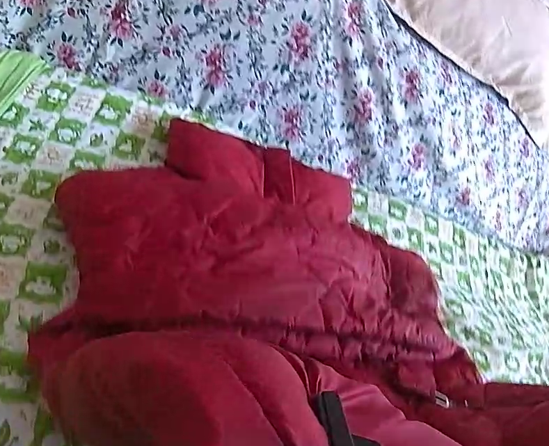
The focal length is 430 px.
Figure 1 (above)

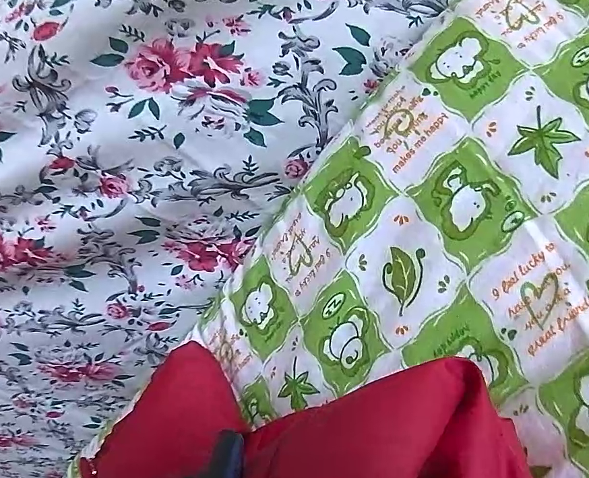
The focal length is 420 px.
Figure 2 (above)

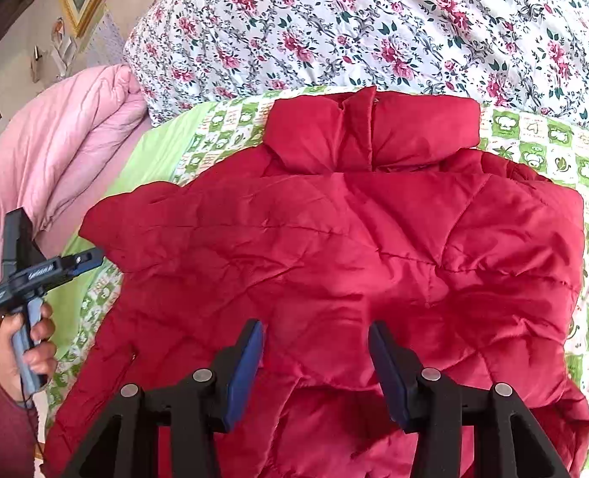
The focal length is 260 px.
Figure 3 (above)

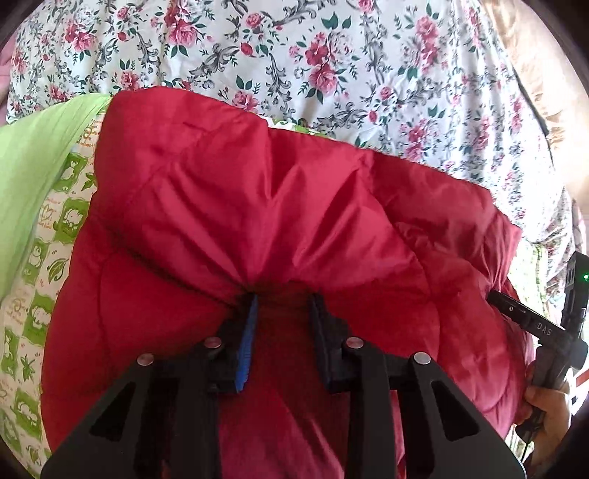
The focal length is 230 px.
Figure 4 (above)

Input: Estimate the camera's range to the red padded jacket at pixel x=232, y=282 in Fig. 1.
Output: 33.6 cm from the camera.
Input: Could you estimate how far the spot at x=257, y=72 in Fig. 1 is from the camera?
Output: Approximately 57.7 cm.
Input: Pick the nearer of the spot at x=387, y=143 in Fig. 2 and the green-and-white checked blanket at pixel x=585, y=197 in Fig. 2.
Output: That's the green-and-white checked blanket at pixel x=585, y=197 in Fig. 2.
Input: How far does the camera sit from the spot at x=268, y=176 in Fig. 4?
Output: Its depth is about 11.2 cm.
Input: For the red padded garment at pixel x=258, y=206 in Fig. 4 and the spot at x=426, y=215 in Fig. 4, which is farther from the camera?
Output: The spot at x=426, y=215 in Fig. 4, it's more distant.
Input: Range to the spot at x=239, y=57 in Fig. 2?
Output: The spot at x=239, y=57 in Fig. 2 sits about 18.7 cm away.
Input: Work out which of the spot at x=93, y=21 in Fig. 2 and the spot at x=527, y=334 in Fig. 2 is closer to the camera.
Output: It looks like the spot at x=527, y=334 in Fig. 2 is nearer.
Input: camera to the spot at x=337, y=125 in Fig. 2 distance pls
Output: 21.1 cm from the camera.
